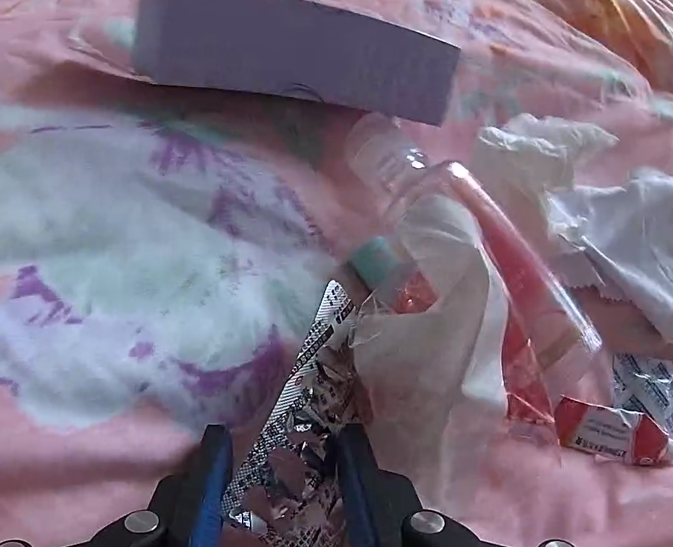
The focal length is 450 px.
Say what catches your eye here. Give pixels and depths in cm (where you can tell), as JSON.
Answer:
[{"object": "clear bottle", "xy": [490, 231]}, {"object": "blue-printed sachet", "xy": [651, 390], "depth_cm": 17.4}, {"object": "crumpled tissue", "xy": [534, 153], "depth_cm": 18.2}, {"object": "purple box", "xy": [296, 47], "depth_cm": 13.8}, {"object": "silver pill sheet", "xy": [302, 441], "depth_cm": 11.1}, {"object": "white cloth", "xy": [643, 247], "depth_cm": 19.7}]

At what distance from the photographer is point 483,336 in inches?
4.41

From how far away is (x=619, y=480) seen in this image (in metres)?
0.150

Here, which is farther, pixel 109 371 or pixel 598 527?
pixel 598 527

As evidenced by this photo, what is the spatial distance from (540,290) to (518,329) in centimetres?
1.7

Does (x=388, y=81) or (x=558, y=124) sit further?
(x=558, y=124)

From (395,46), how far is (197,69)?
72 mm

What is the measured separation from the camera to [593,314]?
0.623ft

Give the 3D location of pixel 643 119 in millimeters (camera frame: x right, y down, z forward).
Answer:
(223, -116, 252)

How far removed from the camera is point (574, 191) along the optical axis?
207 millimetres

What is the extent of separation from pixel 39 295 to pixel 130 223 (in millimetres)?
35

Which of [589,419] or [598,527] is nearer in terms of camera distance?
[598,527]

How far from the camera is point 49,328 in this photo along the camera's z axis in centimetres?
9.7

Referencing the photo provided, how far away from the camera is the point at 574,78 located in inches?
9.83

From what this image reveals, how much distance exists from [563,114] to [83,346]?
27.3 cm

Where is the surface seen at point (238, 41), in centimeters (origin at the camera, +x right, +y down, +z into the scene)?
(-3.0, -7.7, 13.0)

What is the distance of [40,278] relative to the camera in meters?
0.103

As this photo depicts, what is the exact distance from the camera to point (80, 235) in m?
0.113
